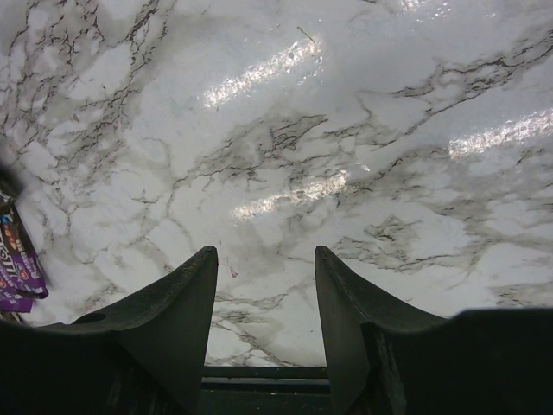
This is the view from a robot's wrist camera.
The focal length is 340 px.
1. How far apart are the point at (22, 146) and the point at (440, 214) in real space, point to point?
36.0 centimetres
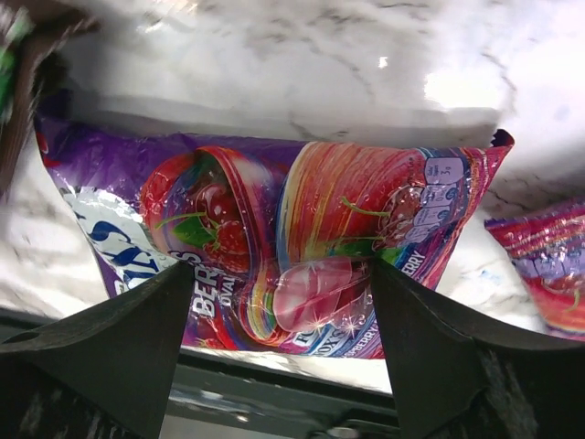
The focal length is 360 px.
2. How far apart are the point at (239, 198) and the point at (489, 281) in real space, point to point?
13.1 centimetres
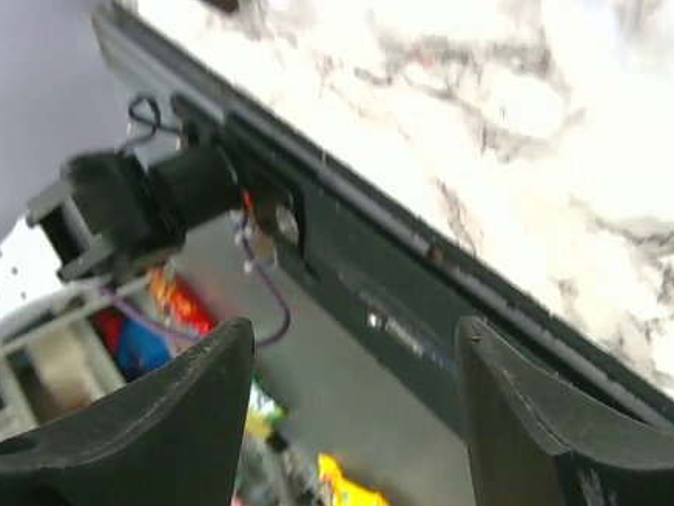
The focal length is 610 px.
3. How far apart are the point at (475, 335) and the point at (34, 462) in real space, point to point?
8.4 centimetres
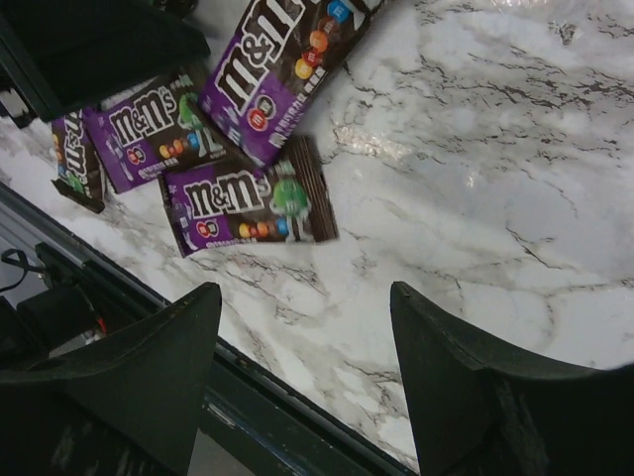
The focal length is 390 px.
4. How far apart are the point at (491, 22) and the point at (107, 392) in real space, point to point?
17.3 centimetres
